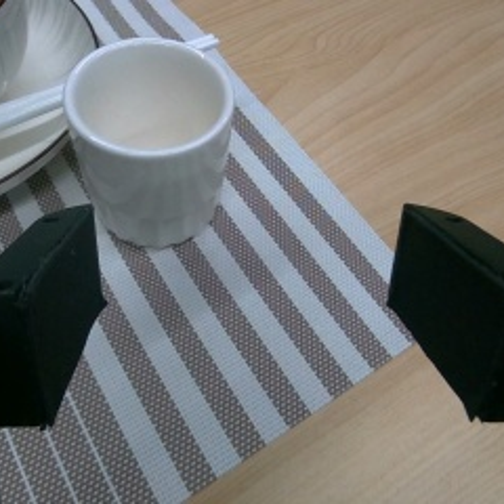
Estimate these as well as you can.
Q1. Would tapping the white cup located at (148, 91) from the right move it closer to the middle of the image?
A1. no

Q2. Moving sideways, through which edge could the white cup leave the frame only after the longer trip: left or right?
A2. right

